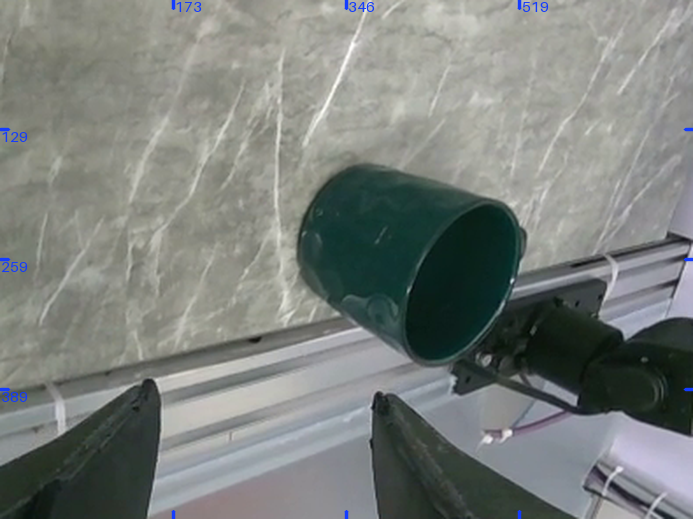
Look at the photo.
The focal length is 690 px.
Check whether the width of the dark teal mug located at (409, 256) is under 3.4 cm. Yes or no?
No
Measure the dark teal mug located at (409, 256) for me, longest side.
11.7 cm
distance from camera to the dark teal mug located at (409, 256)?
31.5 cm
